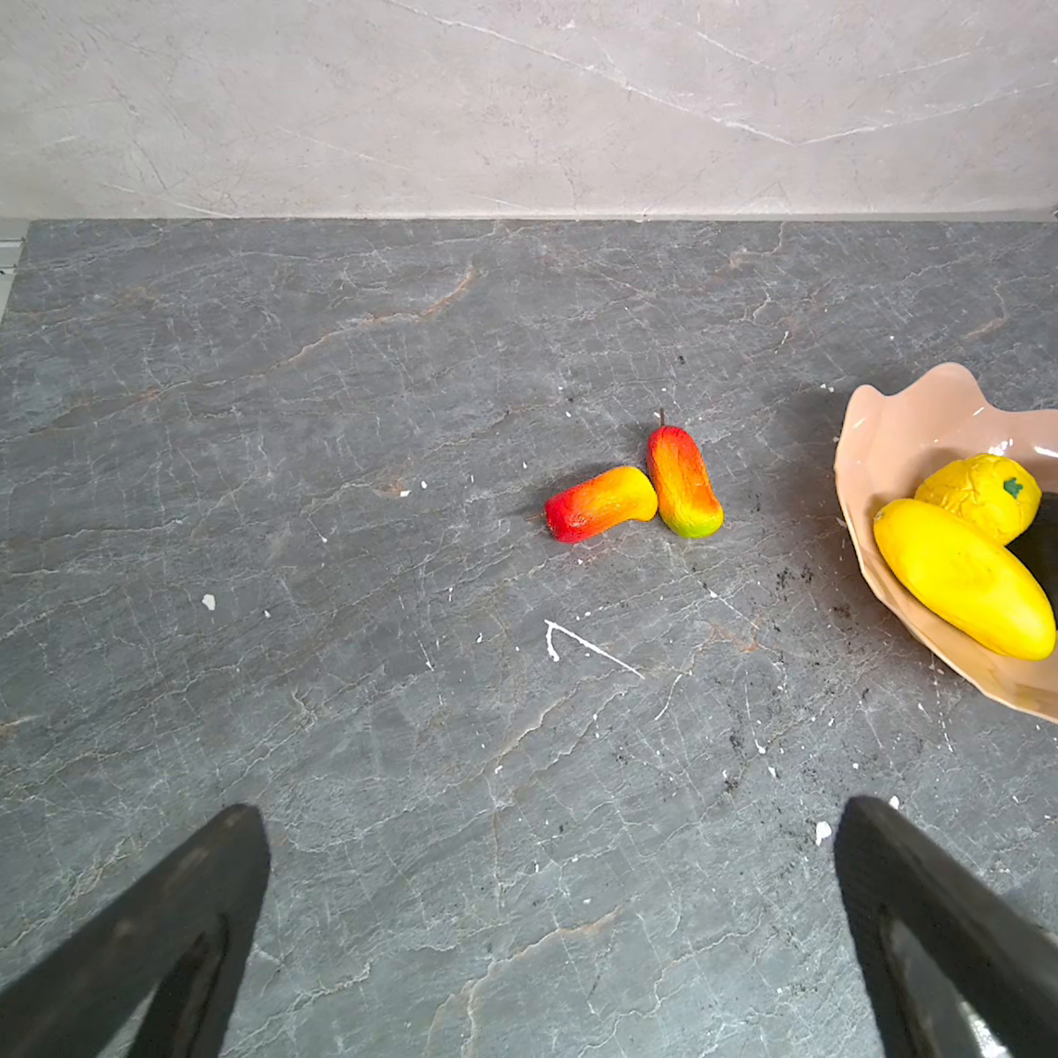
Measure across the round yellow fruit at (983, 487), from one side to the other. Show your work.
Actual span ≈ 5.0 cm
Opposite edges: (966, 520), (1000, 456)
Apparent span = √((1000 − 966)² + (520 − 456)²) = 72 px
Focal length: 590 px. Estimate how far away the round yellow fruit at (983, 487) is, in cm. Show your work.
Depth = focal length × actual span / apparent span = 590 × 5.0 / 72 = 41.0 cm
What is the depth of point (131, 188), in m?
0.486
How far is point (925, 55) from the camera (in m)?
0.551
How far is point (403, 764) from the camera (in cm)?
32.5
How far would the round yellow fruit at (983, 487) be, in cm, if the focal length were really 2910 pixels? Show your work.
Depth = focal length × actual span / apparent span = 2910 × 5.0 / 72 = 202.1 cm
